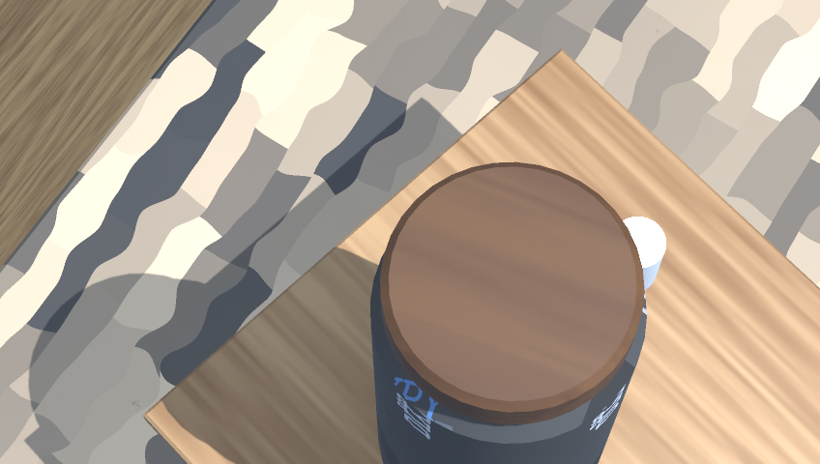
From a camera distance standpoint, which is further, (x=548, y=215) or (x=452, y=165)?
(x=452, y=165)

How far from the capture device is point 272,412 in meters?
0.564

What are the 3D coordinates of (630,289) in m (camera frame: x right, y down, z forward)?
(0.050, 0.013, 0.431)

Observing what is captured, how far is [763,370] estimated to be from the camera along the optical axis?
568 mm

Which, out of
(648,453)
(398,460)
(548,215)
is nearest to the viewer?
(548,215)

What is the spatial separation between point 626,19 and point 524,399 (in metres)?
0.337

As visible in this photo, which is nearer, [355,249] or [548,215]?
[548,215]

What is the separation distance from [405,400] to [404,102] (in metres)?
0.289

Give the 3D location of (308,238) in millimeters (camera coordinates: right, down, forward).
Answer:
(-37, 2, 701)

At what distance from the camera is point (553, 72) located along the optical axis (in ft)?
1.978

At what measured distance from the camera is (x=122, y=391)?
68.0 centimetres

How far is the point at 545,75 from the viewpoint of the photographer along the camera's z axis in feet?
1.977

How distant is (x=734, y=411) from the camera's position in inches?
22.21

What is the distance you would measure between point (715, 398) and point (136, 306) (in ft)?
0.752

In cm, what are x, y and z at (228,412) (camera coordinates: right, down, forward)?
(-5.4, 5.4, 56.4)

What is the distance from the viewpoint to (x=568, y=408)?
1.413 ft

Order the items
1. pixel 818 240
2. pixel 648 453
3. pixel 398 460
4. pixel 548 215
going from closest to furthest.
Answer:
pixel 548 215, pixel 398 460, pixel 648 453, pixel 818 240

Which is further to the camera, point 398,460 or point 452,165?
point 452,165

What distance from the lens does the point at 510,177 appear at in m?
0.441

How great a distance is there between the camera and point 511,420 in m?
0.431

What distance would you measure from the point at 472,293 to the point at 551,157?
0.169m

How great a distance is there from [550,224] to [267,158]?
0.950 ft

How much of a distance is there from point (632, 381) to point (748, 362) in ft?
0.116
